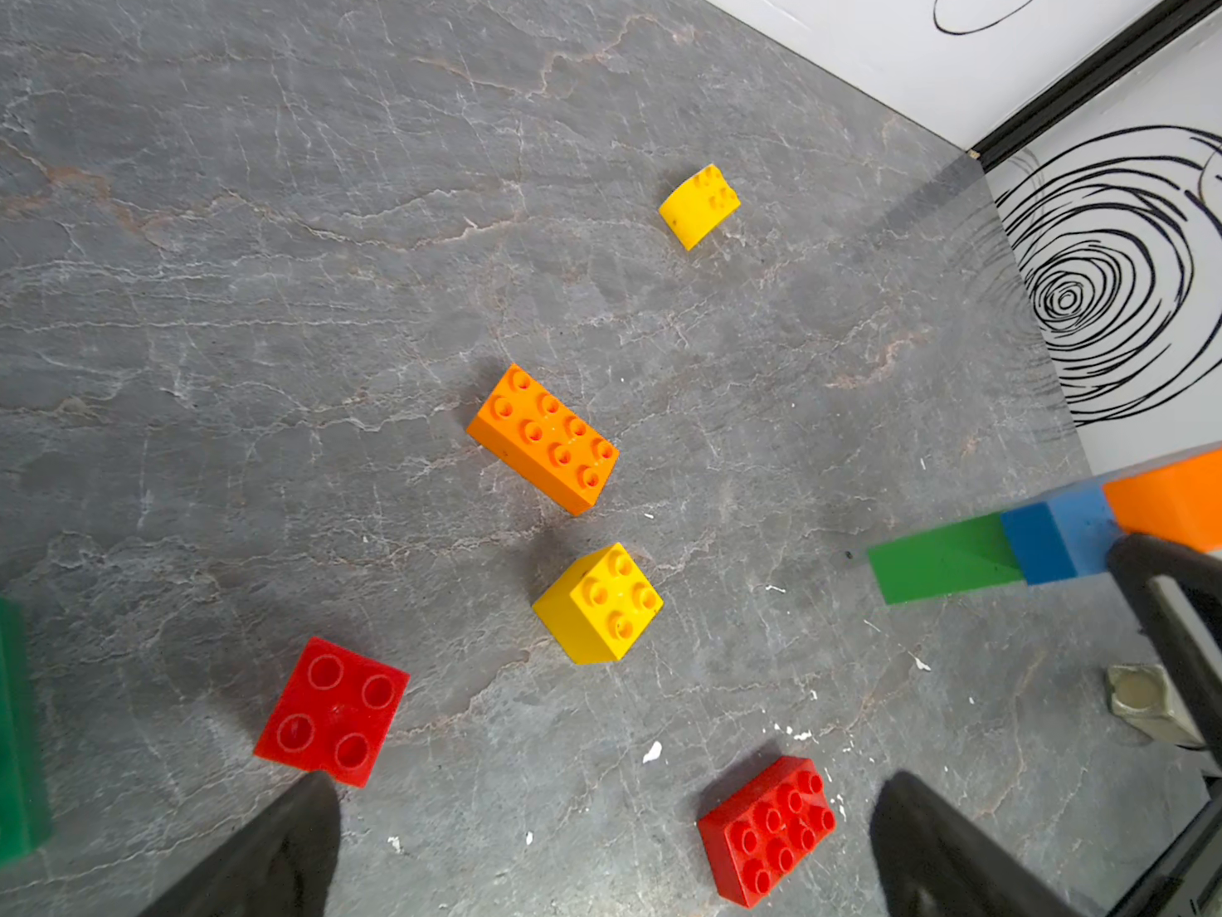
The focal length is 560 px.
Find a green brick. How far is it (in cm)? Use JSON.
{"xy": [961, 557], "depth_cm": 28.0}
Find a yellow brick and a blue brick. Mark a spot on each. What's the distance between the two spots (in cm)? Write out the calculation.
Yellow brick: at (602, 602), depth ≈ 21.4 cm
Blue brick: at (1061, 533), depth ≈ 22.8 cm
Difference across the image ≈ 19.0 cm
Depth difference = 22.8 − 21.4 = 1.4 cm
Straight-line distance = √(difference across the image² + depth difference²) = √(19.0² + 1.4²) = 19.1 cm
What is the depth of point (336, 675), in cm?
16.3
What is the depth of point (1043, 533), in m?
0.236
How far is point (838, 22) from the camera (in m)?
0.537
